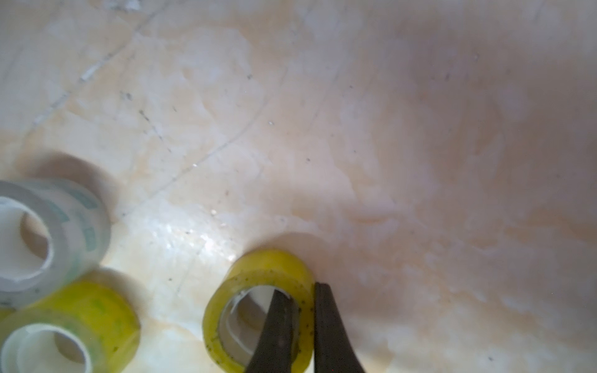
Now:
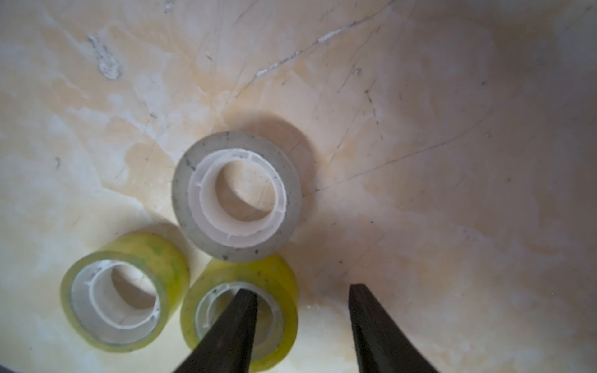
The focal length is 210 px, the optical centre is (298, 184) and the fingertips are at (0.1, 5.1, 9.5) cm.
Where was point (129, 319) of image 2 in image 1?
out of view
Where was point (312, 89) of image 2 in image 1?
[89, 122]
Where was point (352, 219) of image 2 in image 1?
[167, 235]
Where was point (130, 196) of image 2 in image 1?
out of view
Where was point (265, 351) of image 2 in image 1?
out of view
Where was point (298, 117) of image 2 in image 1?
[84, 150]
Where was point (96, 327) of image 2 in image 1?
out of view
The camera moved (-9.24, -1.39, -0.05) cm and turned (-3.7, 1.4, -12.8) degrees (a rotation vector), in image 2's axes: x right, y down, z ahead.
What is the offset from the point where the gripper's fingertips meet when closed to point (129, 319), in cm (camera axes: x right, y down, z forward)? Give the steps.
Same point in image 1: out of view, so can't triangulate
Estimated depth ~ 9.5 cm
Right of the camera ~ -7.7 cm
Down from the camera ~ 5.7 cm
Offset = (right, down, depth) - fingertips = (-7.7, 5.7, 9.5) - (0.1, 5.1, 9.5) = (-7.8, 0.6, 0.0) cm
Is that point where the fingertips would close? no
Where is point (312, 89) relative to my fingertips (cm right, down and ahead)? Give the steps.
Same point in image 1: (89, 122)
Lens distortion: small
Without the rotation = (89, 122) rotated by (3.7, -1.4, 12.8) degrees = (94, 57)
Shift in x = 94 - 312 = -218 px
Pixels from centre = 94 - 298 = -204 px
Depth = (focal length * move right - pixels from centre * move ahead) / shift = (210 * (-9.24) - (-204) * (-0.05)) / (-218) = (-1940.4 - 10.2) / (-218) = -1950.6 / (-218) = 8.9 cm
Right of the camera ~ 0.6 cm
Down from the camera ~ -3.8 cm
Offset = (right, down, depth) - fingertips = (0.6, -3.8, 8.9) - (0.1, 5.1, 9.5) = (0.5, -8.9, -0.6) cm
Is that point where the fingertips would close? no
